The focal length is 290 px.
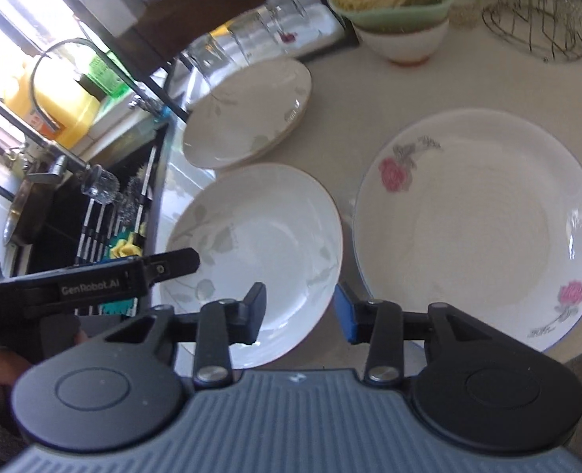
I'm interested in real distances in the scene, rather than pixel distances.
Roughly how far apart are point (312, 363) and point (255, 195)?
0.166m

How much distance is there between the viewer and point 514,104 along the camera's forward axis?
0.215 metres

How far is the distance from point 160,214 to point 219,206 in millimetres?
130

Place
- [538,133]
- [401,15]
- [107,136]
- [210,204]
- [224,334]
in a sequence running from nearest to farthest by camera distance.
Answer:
[224,334] < [538,133] < [401,15] < [210,204] < [107,136]

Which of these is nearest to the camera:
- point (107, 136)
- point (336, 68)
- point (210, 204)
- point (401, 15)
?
point (401, 15)

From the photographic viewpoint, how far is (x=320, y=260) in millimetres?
236

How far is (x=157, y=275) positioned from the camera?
189 mm

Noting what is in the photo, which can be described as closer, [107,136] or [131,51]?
[131,51]

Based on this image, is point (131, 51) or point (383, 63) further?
point (131, 51)

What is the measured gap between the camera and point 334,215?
0.219 meters

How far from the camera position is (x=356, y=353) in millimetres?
208

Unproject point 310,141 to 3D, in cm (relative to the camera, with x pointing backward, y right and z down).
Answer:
(-30.6, 2.1, -10.3)

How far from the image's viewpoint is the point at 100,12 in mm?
224

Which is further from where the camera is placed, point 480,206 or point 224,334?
point 480,206

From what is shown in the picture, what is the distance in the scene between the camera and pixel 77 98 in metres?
0.541

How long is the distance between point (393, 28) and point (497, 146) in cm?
15.4

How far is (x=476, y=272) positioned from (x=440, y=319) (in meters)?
0.144

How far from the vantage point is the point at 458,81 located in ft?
0.830

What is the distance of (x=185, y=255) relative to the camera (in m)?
0.221

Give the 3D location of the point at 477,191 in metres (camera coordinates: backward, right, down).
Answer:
(-0.204, 0.154, -0.035)

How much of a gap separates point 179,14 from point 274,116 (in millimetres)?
235

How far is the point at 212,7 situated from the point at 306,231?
0.365 m

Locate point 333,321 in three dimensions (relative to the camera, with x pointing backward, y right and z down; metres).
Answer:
(-0.225, 0.033, 0.068)
